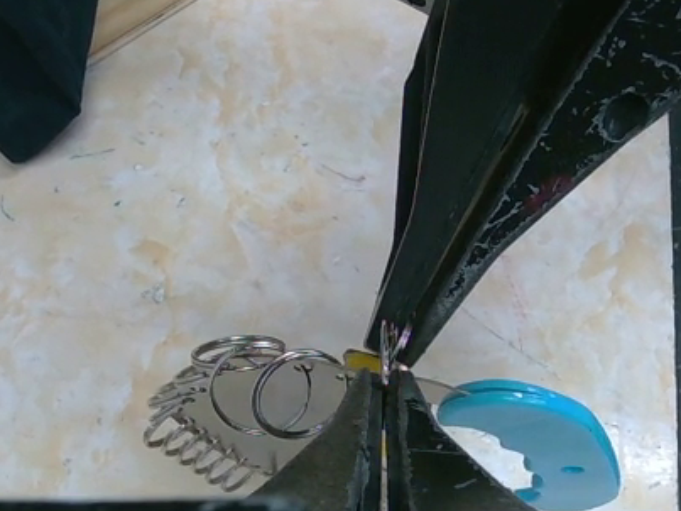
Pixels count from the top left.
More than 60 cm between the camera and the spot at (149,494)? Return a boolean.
False
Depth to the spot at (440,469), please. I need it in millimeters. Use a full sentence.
In this image, the depth of the spot at (440,469) is roughly 88 mm.
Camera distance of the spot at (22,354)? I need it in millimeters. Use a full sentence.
The camera is separated from the spot at (22,354) by 323 mm.
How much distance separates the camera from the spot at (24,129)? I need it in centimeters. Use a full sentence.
In this image, the depth of the spot at (24,129) is roughly 36.5 cm.
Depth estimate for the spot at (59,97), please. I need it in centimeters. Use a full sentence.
The spot at (59,97) appears at a camera distance of 36.6 cm.
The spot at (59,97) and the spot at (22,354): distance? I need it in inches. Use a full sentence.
The actual distance between the spot at (59,97) and the spot at (22,354) is close to 5.4 in.
